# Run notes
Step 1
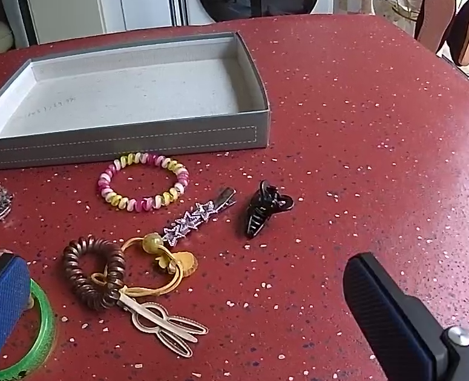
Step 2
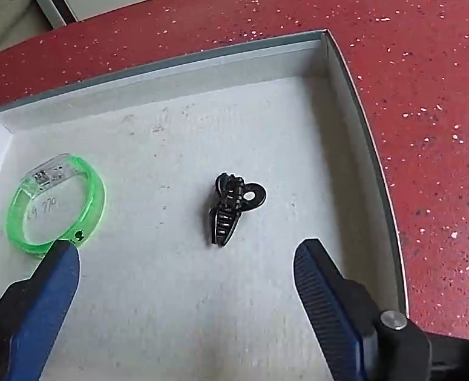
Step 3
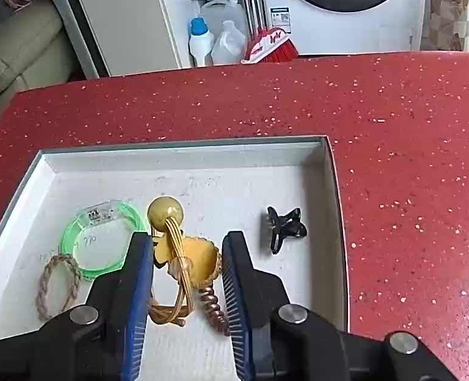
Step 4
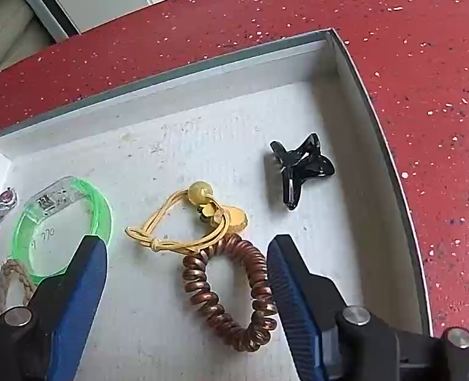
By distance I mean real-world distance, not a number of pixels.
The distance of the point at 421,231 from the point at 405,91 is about 3.6 inches.
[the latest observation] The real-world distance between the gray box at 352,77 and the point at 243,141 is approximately 3.0 inches.
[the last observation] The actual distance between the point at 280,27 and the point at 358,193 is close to 6.3 inches.
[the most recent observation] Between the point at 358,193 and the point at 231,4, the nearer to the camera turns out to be the point at 358,193.
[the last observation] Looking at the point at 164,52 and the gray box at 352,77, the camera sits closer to the gray box at 352,77.
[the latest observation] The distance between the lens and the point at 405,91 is 8.1 inches.
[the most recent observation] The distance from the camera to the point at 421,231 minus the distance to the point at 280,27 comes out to -4.2 inches.
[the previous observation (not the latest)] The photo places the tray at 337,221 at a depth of 10.3 inches.
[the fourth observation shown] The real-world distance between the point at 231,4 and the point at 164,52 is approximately 3.1 inches.
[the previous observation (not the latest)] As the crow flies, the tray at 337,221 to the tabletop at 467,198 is 5.4 inches.
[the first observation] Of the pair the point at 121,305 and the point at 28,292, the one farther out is the point at 121,305.
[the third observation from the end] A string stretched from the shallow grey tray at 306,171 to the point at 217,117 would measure 3.0 inches.
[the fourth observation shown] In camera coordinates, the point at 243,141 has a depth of 8.7 inches.
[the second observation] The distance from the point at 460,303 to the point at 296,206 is 4.1 inches.
